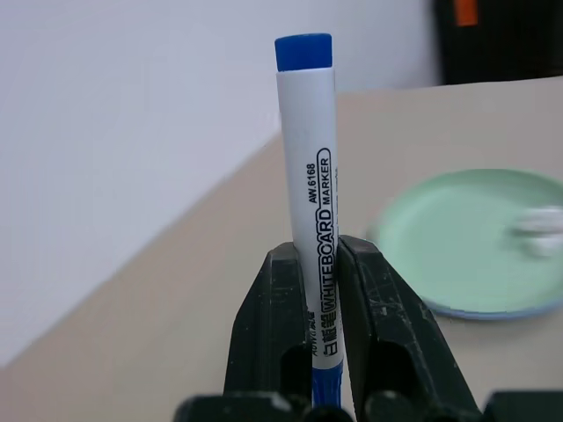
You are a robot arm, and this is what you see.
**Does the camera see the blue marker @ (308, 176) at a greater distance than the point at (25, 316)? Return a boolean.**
false

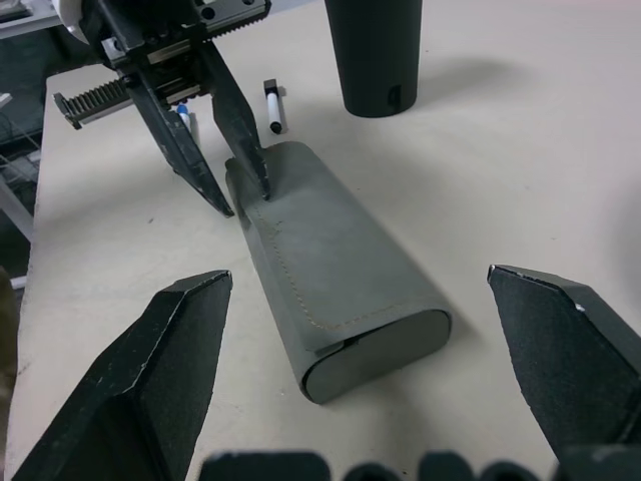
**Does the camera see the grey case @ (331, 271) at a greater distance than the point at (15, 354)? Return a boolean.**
false

